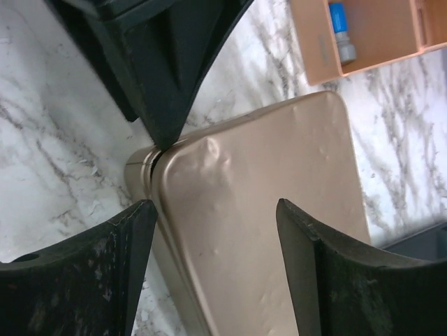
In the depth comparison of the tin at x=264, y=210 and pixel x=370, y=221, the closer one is the tin at x=264, y=210.
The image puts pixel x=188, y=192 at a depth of 6.1 in.
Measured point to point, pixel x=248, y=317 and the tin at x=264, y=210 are 2.9 in apart.
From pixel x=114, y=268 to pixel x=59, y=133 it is 5.1 in.
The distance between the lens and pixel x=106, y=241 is 3.5 in.
